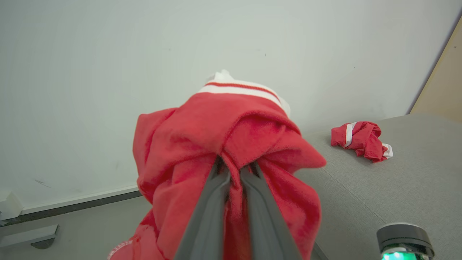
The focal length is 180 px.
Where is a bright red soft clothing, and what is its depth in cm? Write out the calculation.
Pixel: (356, 135)
Opposite edges: (357, 155), (370, 122)
Apparent size = √((370 − 357)² + (155 − 122)²) = 35 px
Physical size ≈ 11.3 cm
Depth = focal length × physical size / apparent size = 180 × 11.3 / 35 = 58.1 cm
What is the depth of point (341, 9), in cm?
72.1
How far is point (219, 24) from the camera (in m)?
0.589
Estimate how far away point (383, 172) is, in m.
0.495
